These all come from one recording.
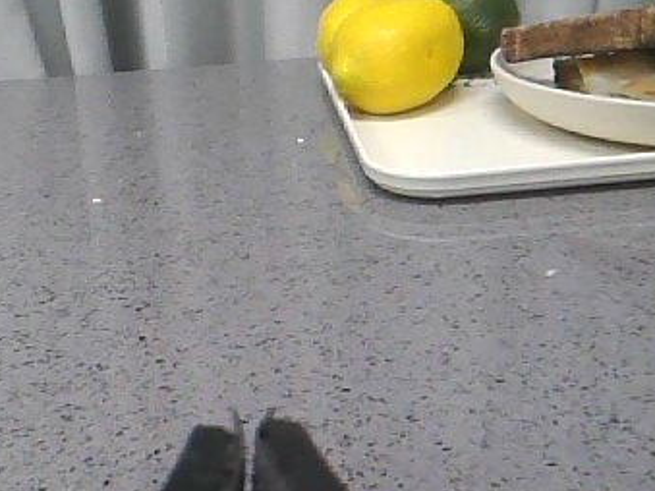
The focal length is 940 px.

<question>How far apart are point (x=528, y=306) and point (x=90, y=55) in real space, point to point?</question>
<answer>47.3 centimeters</answer>
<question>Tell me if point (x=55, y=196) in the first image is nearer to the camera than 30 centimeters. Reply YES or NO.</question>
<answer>NO</answer>
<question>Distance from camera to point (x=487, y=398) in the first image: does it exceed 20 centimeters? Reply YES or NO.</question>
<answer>YES</answer>
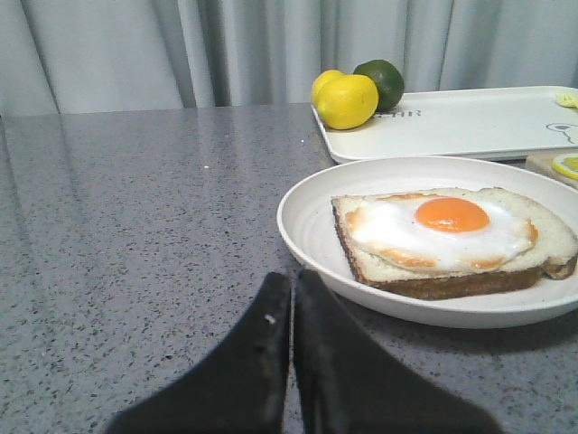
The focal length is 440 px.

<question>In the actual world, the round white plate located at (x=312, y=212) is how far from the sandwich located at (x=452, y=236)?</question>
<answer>10.3 centimeters</answer>
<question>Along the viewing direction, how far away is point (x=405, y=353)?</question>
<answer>20.5 centimeters</answer>
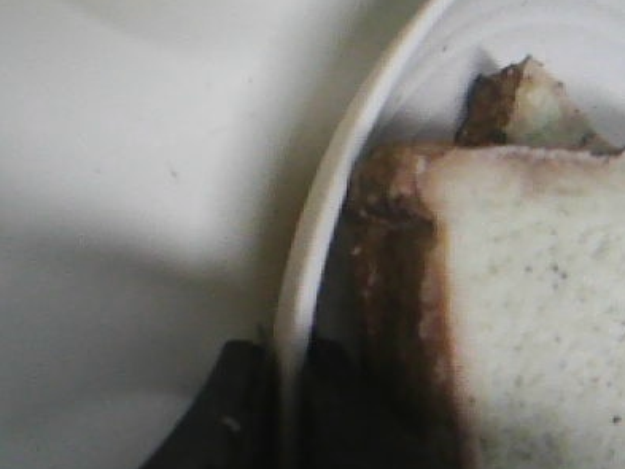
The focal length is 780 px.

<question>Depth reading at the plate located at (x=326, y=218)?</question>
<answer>11.8 centimeters</answer>
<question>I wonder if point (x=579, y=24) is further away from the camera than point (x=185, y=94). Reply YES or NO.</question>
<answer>YES</answer>
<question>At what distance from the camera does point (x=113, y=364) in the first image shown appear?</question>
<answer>30.1 centimeters</answer>
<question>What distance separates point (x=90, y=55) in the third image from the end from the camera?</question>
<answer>69.8 centimeters</answer>
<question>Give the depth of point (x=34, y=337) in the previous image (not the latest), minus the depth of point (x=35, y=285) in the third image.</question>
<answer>11.5 centimeters</answer>
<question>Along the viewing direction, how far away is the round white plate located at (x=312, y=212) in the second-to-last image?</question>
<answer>32.0 centimeters</answer>
